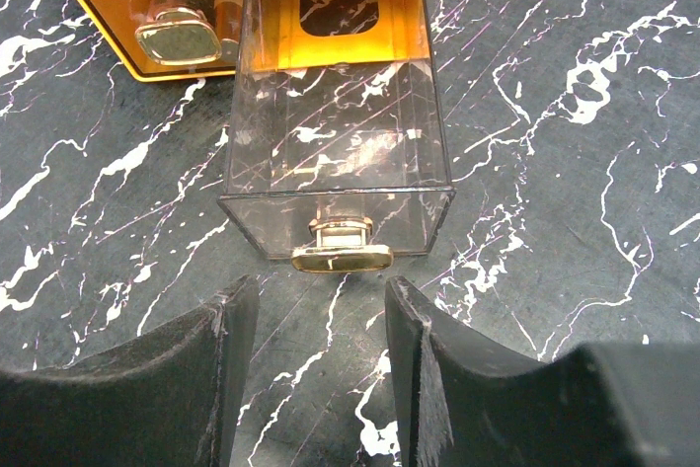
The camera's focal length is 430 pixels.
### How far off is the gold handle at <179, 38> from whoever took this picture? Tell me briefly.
Looks like 21.2cm.

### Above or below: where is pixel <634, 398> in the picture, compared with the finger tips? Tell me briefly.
Pixel <634, 398> appears below the finger tips in the picture.

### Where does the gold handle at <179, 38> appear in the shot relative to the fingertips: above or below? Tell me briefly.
In the shot, the gold handle at <179, 38> is above the fingertips.

